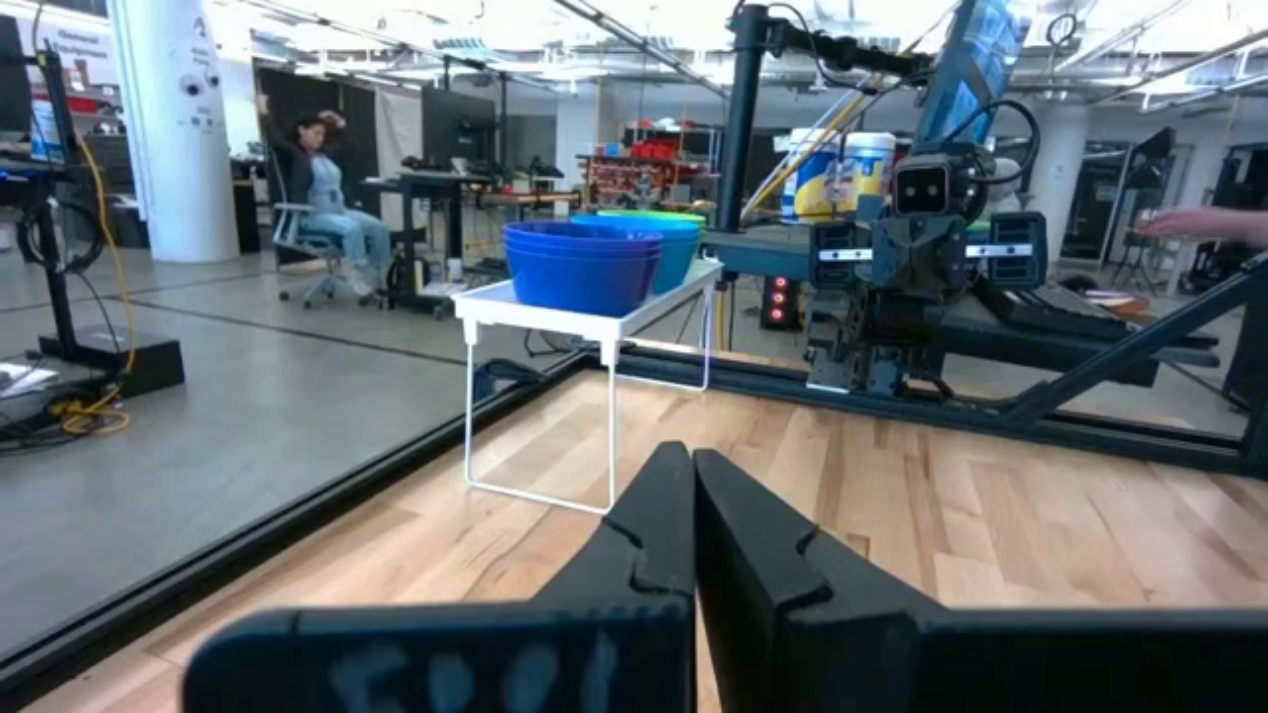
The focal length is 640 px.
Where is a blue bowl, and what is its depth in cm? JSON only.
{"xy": [587, 286], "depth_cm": 47.3}
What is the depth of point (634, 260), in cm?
48.2
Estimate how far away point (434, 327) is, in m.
3.532
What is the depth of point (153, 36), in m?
4.121
